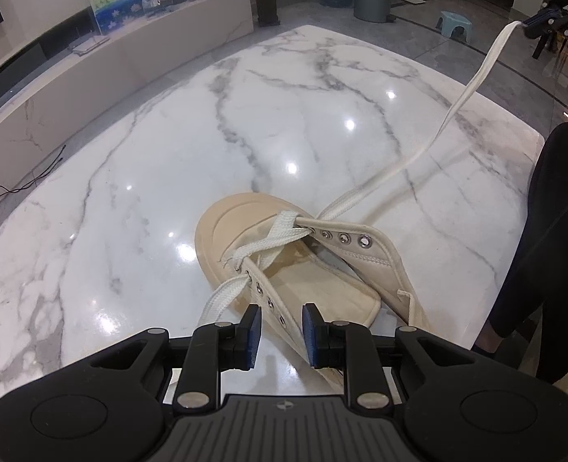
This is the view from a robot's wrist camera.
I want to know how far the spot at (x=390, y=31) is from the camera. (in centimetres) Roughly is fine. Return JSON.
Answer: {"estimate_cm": 150}
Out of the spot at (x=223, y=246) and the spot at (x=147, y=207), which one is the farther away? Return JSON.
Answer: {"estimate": "spot at (x=147, y=207)"}
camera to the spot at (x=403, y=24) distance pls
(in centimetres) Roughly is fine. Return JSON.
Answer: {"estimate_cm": 159}
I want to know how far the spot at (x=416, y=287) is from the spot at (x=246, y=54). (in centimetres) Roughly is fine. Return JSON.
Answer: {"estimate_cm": 52}
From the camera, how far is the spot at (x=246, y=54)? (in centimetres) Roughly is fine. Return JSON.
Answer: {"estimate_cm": 53}
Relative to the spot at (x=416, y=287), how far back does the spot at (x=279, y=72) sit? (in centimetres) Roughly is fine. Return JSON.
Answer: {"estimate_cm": 21}
